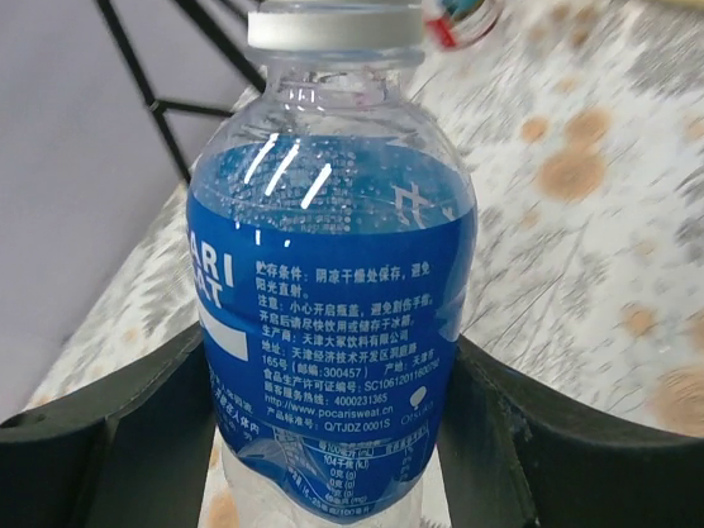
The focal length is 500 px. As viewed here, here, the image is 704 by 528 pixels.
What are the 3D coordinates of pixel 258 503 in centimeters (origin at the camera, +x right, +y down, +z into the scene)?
(-2.3, 5.9, 12.0)

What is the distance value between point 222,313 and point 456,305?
0.045 meters

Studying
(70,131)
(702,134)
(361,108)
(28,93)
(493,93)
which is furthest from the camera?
(70,131)

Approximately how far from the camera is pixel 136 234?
2.109ft

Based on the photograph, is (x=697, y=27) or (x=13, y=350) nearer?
(x=697, y=27)

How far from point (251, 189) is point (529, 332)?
279 mm

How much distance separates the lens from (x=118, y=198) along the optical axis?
615mm

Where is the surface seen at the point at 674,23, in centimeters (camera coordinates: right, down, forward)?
(23.5, -17.6, 37.2)

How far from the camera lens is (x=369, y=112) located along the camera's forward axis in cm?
8.7

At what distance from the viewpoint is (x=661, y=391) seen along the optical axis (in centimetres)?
27.1

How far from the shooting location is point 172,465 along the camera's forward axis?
9.9 cm

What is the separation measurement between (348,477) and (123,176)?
60.5cm

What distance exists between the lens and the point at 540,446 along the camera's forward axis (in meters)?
0.069

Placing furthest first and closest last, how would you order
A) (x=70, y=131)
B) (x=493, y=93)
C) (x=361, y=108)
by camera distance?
(x=70, y=131), (x=493, y=93), (x=361, y=108)

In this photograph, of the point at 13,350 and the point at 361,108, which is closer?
the point at 361,108

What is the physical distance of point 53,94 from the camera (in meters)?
0.536

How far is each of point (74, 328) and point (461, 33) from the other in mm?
567

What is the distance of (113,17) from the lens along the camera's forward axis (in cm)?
38.3

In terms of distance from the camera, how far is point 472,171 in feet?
1.332

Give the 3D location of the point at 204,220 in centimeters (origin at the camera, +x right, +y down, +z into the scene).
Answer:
(-2.6, -0.8, 8.7)

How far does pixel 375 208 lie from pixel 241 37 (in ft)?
2.239

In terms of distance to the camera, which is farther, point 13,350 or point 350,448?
point 13,350

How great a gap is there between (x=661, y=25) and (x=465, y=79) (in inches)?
5.93
